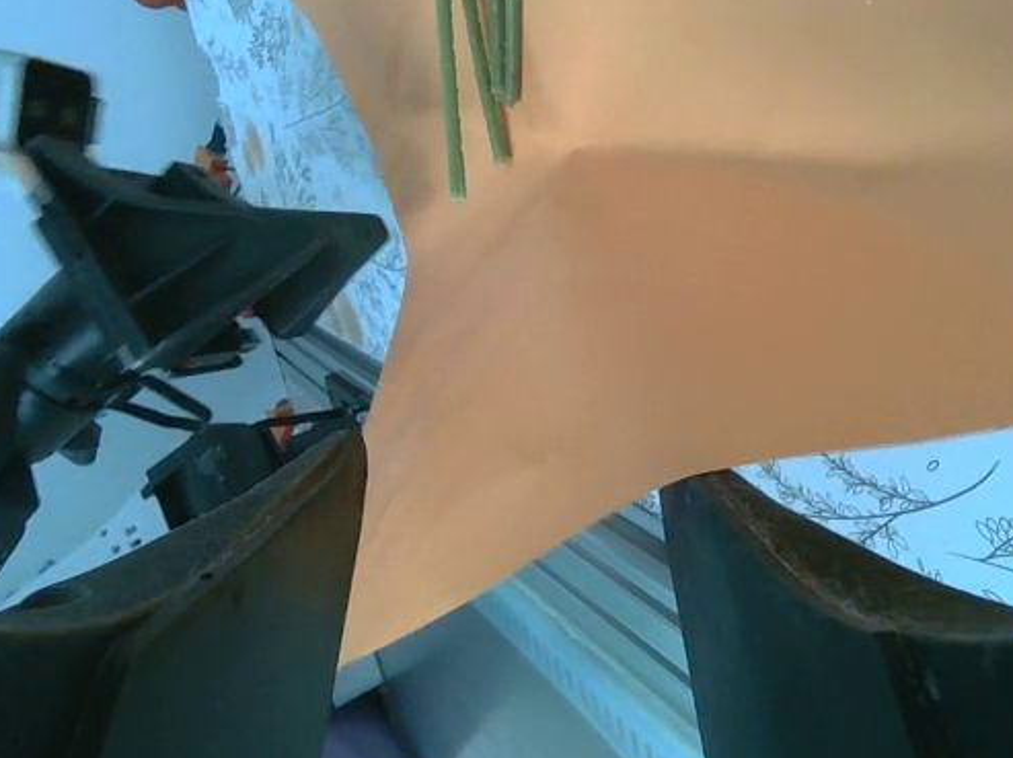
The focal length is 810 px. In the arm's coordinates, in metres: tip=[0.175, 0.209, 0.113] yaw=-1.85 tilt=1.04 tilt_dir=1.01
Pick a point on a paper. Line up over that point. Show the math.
Paper: pixel (837, 187)
Spot straight below the gripper: (868, 304)
Offset right in the picture ≈ -0.016 m
Offset up in the picture ≈ 0.023 m
Picture right, in the arm's axes = (cos(yaw), sin(yaw)) = (cos(-1.85), sin(-1.85)) = (-0.276, -0.961)
Picture up, in the arm's axes = (-sin(yaw), cos(yaw)) = (0.961, -0.276)
Move = offset right * picture right + offset up * picture up = -0.016 * (-0.276, -0.961) + 0.023 * (0.961, -0.276) = (0.027, 0.009) m
Goal = tip + move = (0.175, 0.209) + (0.027, 0.009) = (0.202, 0.218) m
Distance to move = sqrt(0.027^2 + 0.009^2) = 0.028 m
Lined up to begin with (within 0.02 m)? 0.028 >= 0.02, so no
